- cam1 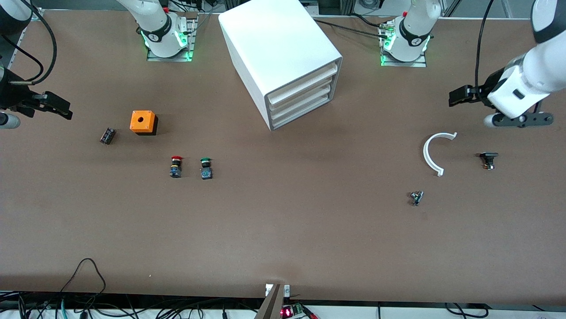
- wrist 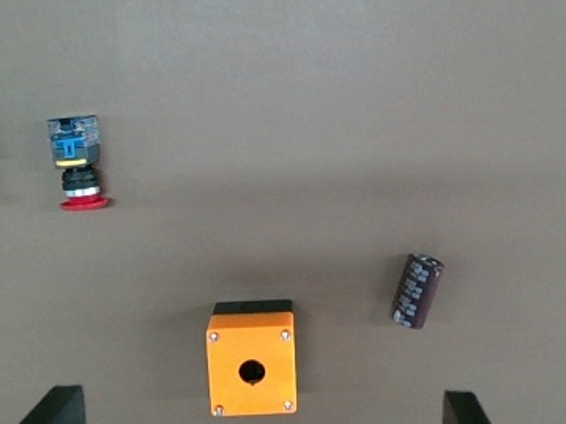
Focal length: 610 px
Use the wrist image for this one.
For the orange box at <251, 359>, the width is 75 mm.
